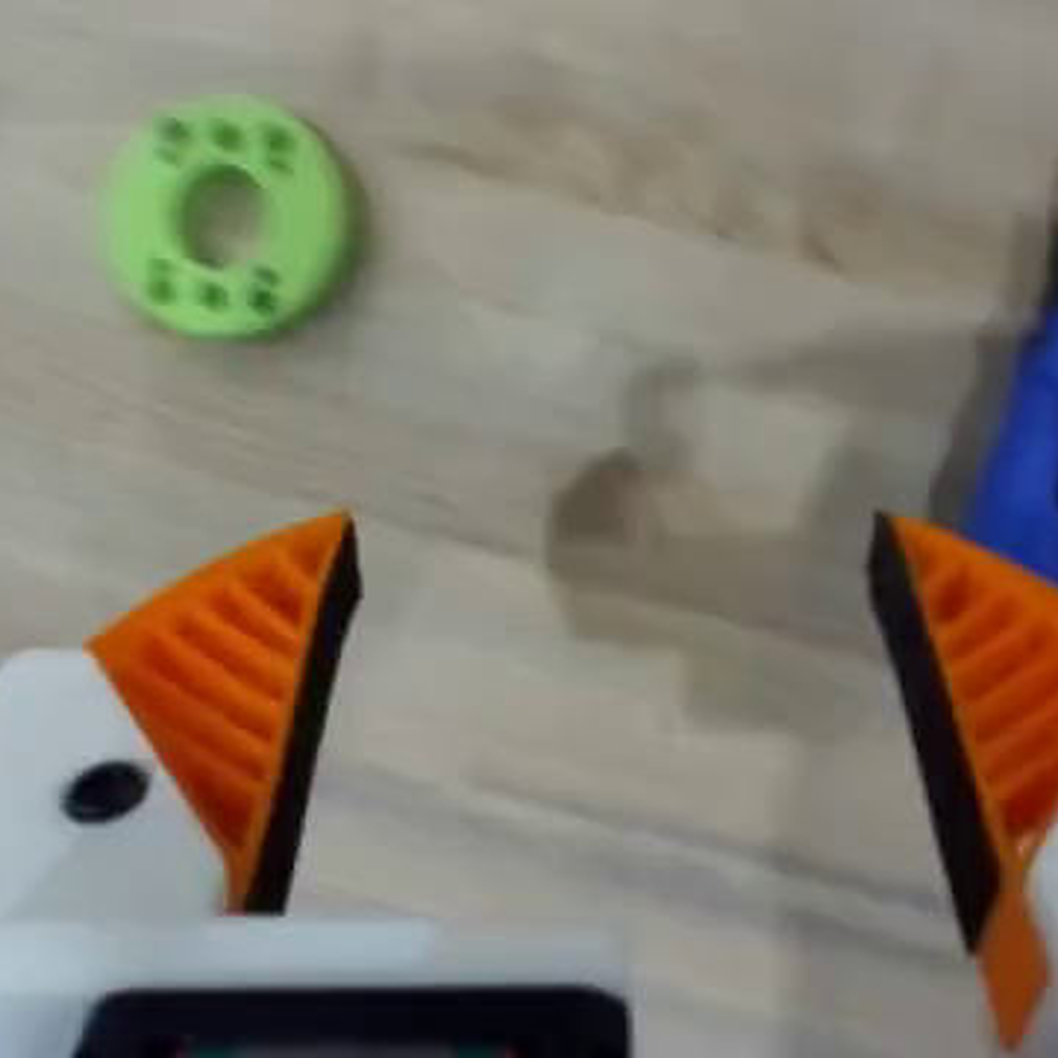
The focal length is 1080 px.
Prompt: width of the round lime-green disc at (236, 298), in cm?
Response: Approximately 9.1 centimeters.

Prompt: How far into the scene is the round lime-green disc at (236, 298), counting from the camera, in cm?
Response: Its depth is about 39.0 centimeters.

